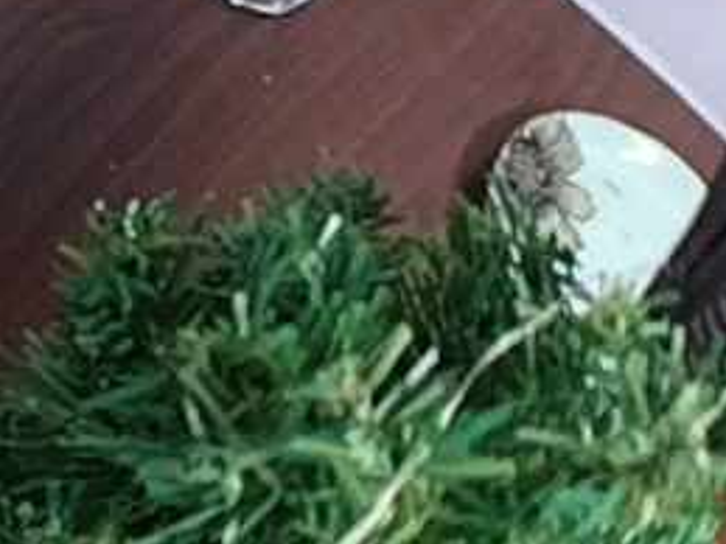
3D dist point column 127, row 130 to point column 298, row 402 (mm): 355
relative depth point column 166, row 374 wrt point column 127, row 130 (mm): -298
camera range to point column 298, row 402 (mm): 122
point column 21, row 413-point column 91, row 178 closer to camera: point column 21, row 413
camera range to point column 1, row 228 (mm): 399
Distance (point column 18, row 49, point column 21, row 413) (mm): 301
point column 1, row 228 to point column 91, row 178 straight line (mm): 51
